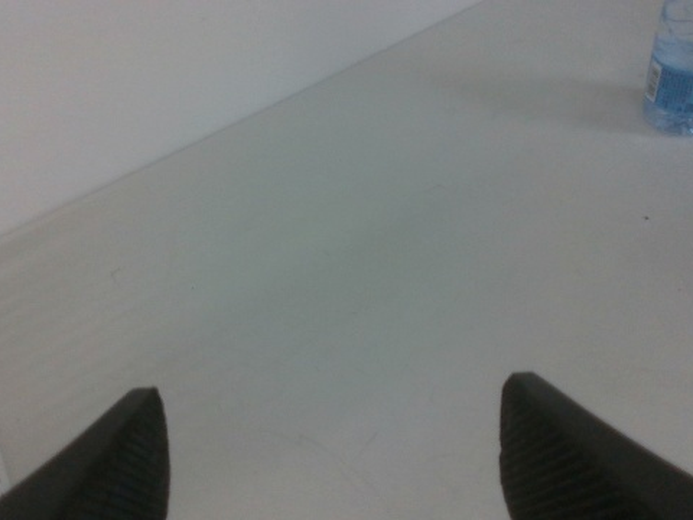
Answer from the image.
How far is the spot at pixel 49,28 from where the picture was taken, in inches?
20.1in or so.

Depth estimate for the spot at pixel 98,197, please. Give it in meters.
Its depth is about 0.617m.

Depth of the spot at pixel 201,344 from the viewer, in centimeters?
That's 47.0cm.

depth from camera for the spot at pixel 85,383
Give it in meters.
It's about 0.463m away.

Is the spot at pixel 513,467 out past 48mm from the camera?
Yes.

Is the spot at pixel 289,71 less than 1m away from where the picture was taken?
Yes.

